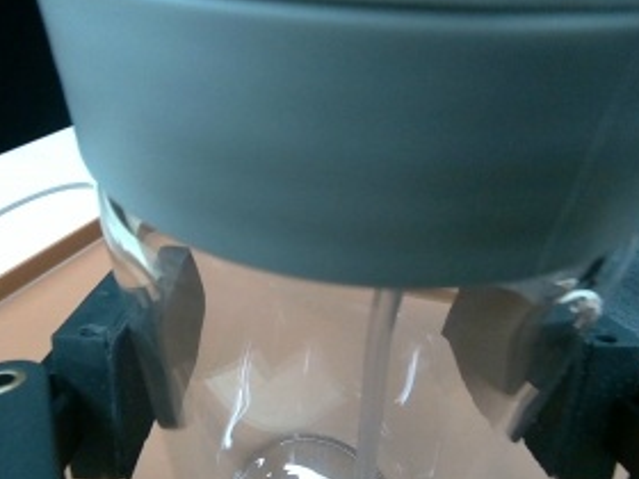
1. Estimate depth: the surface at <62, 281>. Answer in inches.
7.3 in
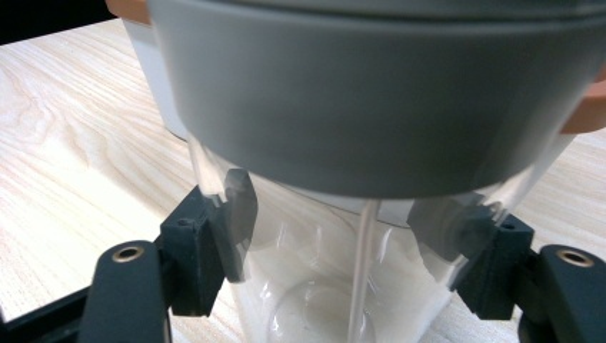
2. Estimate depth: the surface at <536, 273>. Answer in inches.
2.6 in
